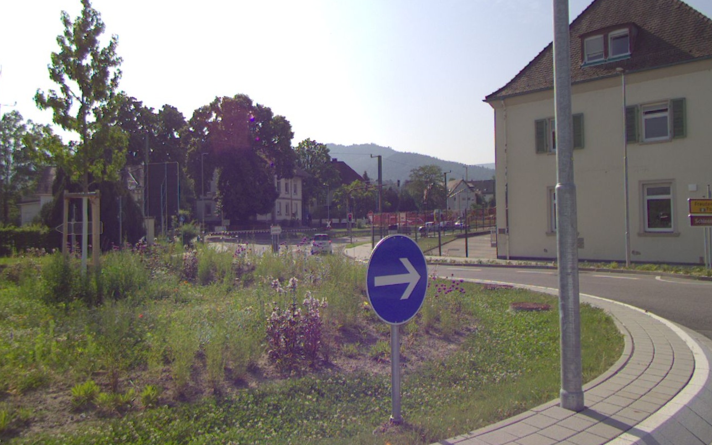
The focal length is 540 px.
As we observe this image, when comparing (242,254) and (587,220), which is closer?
(242,254)

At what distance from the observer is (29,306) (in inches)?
339

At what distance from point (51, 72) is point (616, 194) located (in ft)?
83.1

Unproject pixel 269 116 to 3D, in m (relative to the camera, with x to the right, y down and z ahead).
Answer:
(-11.65, -13.63, 71.69)

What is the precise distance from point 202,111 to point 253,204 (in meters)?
14.2

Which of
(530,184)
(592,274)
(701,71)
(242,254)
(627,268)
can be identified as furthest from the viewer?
(530,184)

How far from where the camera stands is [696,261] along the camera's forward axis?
21.9 meters

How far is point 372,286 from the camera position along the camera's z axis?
3.73 meters

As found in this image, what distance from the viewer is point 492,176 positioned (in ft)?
104

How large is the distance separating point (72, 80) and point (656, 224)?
83.6ft

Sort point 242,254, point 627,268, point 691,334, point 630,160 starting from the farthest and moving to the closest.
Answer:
1. point 630,160
2. point 627,268
3. point 242,254
4. point 691,334

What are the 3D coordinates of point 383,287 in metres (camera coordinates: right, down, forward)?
(0.17, 0.42, 3.79)

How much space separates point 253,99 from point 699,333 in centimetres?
7145

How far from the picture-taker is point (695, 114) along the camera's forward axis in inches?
1003

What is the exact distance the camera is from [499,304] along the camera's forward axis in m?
10.3

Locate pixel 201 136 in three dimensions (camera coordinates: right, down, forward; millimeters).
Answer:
(-20196, -10815, 68865)

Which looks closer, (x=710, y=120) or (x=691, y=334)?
(x=691, y=334)

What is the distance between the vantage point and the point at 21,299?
8899mm

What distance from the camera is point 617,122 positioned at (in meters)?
27.5

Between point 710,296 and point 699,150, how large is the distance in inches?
642

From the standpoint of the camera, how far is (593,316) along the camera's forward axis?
7.96 m

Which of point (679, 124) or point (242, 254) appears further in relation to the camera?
point (679, 124)

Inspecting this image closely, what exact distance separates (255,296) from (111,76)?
561 centimetres
